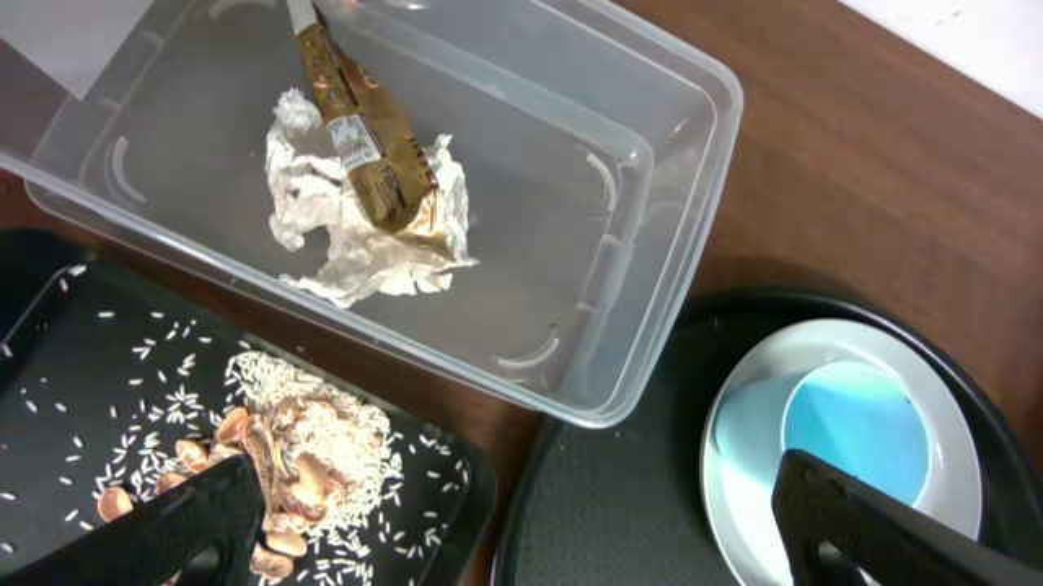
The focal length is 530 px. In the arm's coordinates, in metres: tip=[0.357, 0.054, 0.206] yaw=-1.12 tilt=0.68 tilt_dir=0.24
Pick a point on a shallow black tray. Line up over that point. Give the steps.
Shallow black tray: at (607, 528)
Going straight down, the gripper lands at: (457, 429)
Error right in the picture ≈ 0.089 m
Error up in the picture ≈ -0.055 m
Picture right, in the arm's axes = (cos(yaw), sin(yaw)) = (cos(-1.12), sin(-1.12)) = (0.436, -0.900)
Picture up, in the arm's axes = (-sin(yaw), cos(yaw)) = (0.900, 0.436)
Move = error right × picture right + error up × picture up = 0.089 × (0.436, -0.900) + (-0.055) × (0.900, 0.436) = (-0.011, -0.104) m
Target = tip + move = (0.357, 0.054) + (-0.011, -0.104) = (0.346, -0.050) m
Distance to move = √((-0.011)² + (-0.104)²) = 0.105 m
Already lined up (within 0.02 m)? 0.105 ≥ 0.02, so no
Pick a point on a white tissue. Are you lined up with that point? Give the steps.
White tissue: at (378, 262)
Going straight down, the gripper lands at: (457, 429)
Error right in the picture ≈ -0.044 m
Error up in the picture ≈ 0.082 m
Picture right, in the arm's axes = (cos(yaw), sin(yaw)) = (cos(-1.12), sin(-1.12)) = (0.436, -0.900)
Picture up, in the arm's axes = (-sin(yaw), cos(yaw)) = (0.900, 0.436)
Move = error right × picture right + error up × picture up = -0.044 × (0.436, -0.900) + 0.082 × (0.900, 0.436) = (0.055, 0.075) m
Target = tip + move = (0.357, 0.054) + (0.055, 0.075) = (0.412, 0.129) m
Distance to move = √(0.055² + 0.075²) = 0.093 m
Lined up (within 0.02 m)? 0.093 ≥ 0.02, so no
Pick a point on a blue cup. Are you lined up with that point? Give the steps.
Blue cup: at (835, 412)
Going straight down, the gripper lands at: (457, 429)
Error right in the picture ≈ 0.201 m
Error up in the picture ≈ 0.012 m
Picture right, in the arm's axes = (cos(yaw), sin(yaw)) = (cos(-1.12), sin(-1.12)) = (0.436, -0.900)
Picture up, in the arm's axes = (-sin(yaw), cos(yaw)) = (0.900, 0.436)
Move = error right × picture right + error up × picture up = 0.201 × (0.436, -0.900) + 0.012 × (0.900, 0.436) = (0.098, -0.176) m
Target = tip + move = (0.357, 0.054) + (0.098, -0.176) = (0.455, -0.122) m
Distance to move = √(0.098² + (-0.176)²) = 0.201 m
Lined up (within 0.02 m)? 0.201 ≥ 0.02, so no
